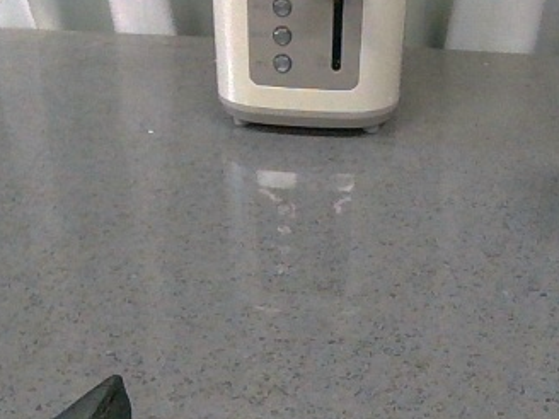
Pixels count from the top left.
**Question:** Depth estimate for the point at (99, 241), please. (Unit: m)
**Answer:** 0.421 metres or so.

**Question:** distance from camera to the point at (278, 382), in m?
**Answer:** Depth: 0.306 metres.

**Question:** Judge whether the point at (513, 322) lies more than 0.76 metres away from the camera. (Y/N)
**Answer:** N

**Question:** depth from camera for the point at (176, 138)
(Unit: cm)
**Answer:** Around 56.3 centimetres.

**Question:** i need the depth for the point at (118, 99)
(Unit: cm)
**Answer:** That's 65.2 centimetres.

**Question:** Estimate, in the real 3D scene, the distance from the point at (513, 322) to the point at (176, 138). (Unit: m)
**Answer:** ~0.322 metres

